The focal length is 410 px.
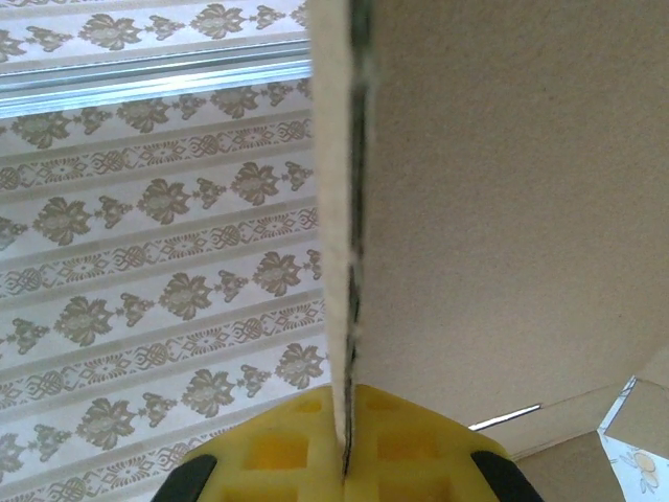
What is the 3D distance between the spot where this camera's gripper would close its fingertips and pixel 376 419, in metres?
0.021

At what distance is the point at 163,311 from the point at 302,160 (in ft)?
1.000

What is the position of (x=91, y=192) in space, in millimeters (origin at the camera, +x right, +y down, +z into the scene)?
(-348, -82, 572)

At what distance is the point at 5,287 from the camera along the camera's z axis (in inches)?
21.12

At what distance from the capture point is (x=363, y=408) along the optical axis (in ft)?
0.258

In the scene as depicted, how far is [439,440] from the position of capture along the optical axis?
67 mm

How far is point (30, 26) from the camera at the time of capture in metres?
0.468

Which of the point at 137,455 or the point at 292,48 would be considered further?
the point at 292,48

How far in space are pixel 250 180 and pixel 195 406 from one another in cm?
33.6

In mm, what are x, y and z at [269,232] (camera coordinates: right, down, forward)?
(-104, -27, 620)

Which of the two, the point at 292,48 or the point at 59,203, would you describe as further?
the point at 292,48

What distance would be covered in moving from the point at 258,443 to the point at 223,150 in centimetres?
60.1

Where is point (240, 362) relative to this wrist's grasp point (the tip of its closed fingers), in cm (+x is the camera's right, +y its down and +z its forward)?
(-14.1, 12.6, 49.7)

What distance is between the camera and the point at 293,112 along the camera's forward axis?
2.127 feet

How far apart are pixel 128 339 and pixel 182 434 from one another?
0.152 meters

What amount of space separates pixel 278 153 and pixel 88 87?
0.906 ft

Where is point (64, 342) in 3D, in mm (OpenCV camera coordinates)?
(-369, 124, 544)

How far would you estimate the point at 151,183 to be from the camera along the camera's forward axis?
591mm

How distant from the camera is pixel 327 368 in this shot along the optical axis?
615 millimetres

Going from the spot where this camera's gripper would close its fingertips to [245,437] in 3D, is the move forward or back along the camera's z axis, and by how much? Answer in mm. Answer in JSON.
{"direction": "back", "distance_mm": 25}

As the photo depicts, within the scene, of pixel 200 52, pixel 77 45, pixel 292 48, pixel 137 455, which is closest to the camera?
pixel 77 45

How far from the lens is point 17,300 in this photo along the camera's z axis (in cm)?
53.8

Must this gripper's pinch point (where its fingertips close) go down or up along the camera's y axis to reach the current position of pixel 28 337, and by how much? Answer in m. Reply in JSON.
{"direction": "down", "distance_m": 0.079}

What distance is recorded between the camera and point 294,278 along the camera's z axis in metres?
0.620

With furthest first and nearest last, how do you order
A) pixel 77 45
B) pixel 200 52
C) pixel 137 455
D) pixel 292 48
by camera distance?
1. pixel 292 48
2. pixel 200 52
3. pixel 137 455
4. pixel 77 45

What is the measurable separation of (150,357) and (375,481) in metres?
0.585

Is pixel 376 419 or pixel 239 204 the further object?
pixel 239 204
